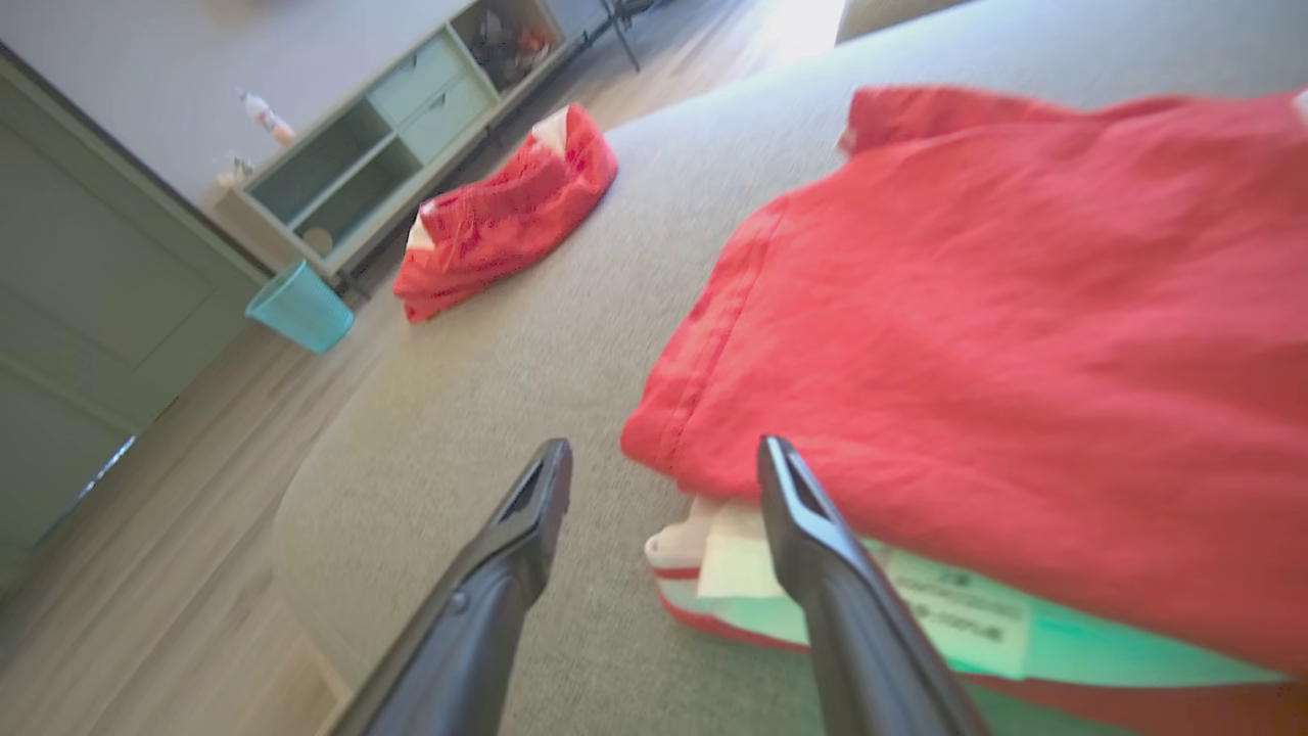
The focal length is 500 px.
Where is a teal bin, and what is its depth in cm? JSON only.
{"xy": [297, 305], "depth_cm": 166.3}
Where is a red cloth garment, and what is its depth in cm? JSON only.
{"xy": [502, 221], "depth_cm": 32.6}
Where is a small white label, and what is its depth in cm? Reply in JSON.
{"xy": [974, 614], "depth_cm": 9.4}
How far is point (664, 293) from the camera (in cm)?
23.6
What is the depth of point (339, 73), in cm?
195.1
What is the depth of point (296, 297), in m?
1.652
